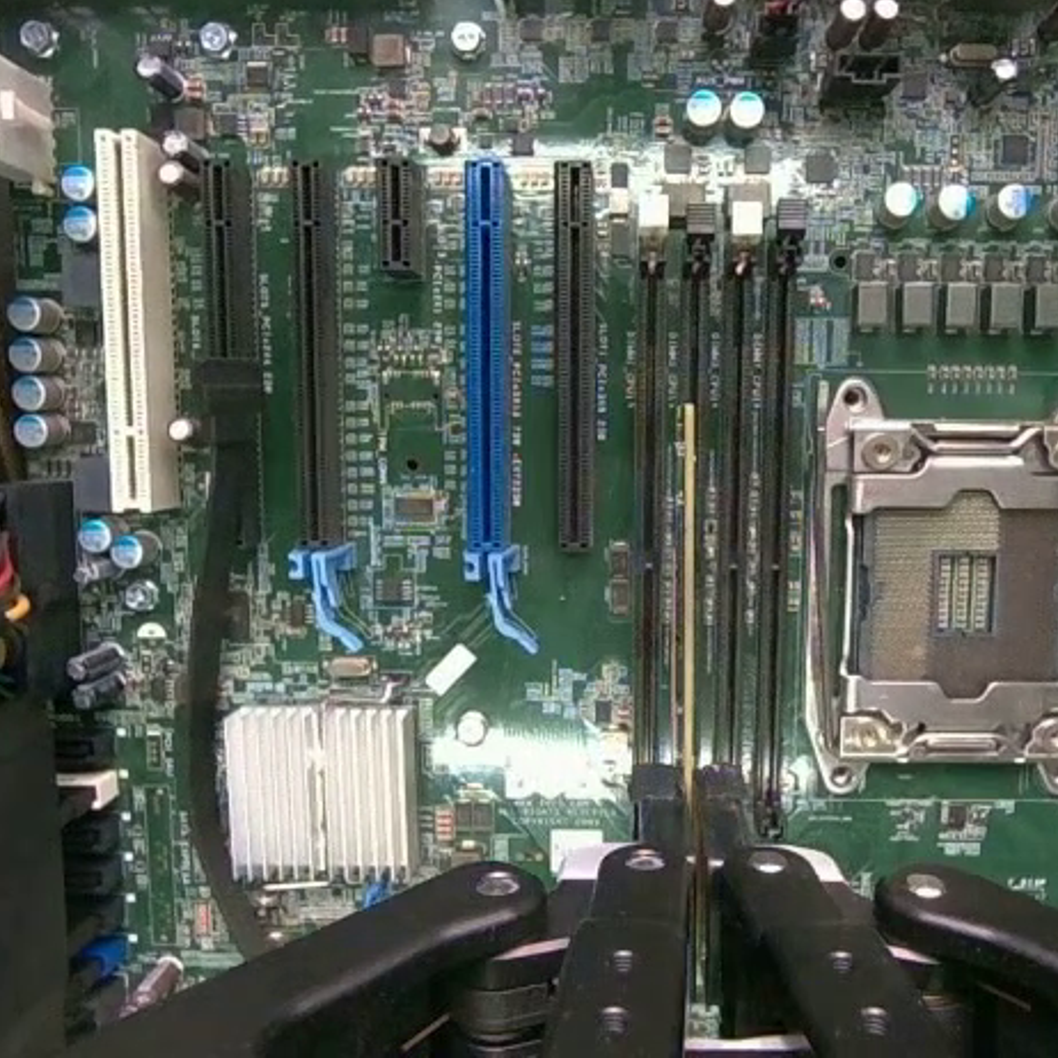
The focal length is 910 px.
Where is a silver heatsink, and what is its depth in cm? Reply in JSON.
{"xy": [319, 777], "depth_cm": 22.0}
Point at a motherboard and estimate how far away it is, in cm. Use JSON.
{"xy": [802, 369], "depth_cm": 21.7}
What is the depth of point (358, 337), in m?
0.217
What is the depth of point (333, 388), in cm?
21.5
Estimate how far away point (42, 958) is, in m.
0.199
